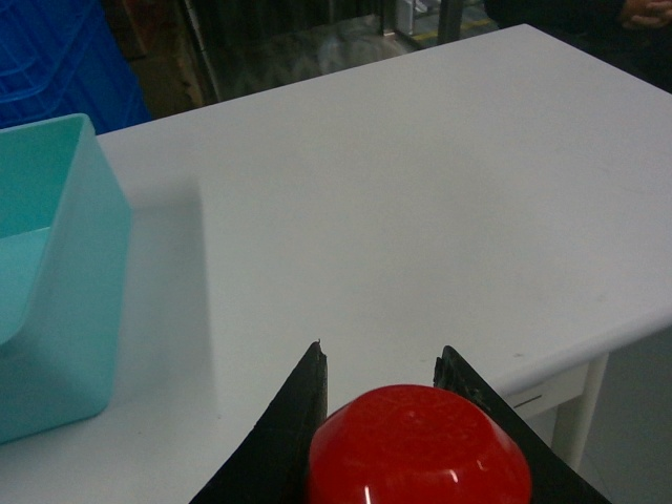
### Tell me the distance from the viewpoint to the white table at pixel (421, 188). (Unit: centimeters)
41.8 centimetres.

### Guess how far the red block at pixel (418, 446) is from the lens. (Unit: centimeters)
6.0 centimetres.

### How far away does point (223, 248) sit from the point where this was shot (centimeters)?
38.4 centimetres.

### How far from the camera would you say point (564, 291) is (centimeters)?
31.9 centimetres.

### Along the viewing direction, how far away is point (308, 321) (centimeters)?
32.1 centimetres.

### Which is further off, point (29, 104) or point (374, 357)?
Point (29, 104).

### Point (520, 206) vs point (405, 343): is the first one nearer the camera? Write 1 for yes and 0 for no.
0

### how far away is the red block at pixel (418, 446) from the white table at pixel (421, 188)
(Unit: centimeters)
37.8 centimetres.

